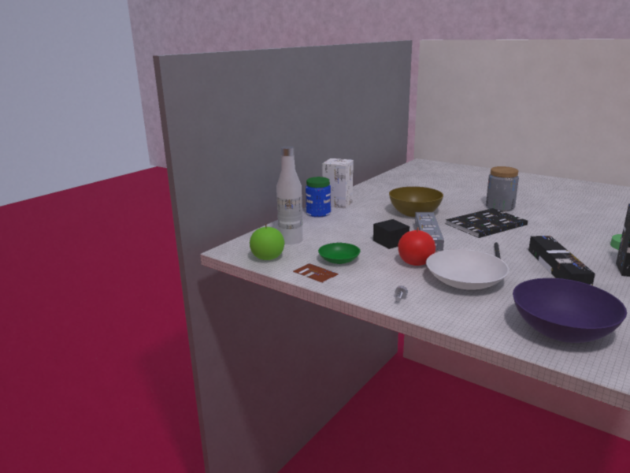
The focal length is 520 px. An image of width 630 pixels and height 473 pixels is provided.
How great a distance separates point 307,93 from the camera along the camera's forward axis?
150.4cm

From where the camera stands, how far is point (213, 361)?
55.66 inches

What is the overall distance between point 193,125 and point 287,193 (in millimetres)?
265

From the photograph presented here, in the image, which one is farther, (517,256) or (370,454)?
(370,454)

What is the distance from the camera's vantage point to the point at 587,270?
3.329ft

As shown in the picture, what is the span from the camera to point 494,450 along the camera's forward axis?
1877mm

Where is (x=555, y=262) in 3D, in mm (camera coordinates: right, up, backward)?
(493, -54, -1065)

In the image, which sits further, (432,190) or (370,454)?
(370,454)

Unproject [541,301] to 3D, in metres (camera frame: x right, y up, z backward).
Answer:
(0.409, -0.117, -0.938)

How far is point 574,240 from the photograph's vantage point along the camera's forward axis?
125.1cm

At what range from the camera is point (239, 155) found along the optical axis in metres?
1.332

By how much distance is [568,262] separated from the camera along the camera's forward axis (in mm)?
1050

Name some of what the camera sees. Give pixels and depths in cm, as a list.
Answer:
- bowl [415,196]: 150.1 cm
- jar [318,196]: 141.2 cm

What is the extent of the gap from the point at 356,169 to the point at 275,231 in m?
0.730

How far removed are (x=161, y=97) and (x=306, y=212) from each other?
0.513 m

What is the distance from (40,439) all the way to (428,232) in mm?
1698

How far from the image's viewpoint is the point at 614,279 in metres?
1.058

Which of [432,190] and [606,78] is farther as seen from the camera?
[606,78]
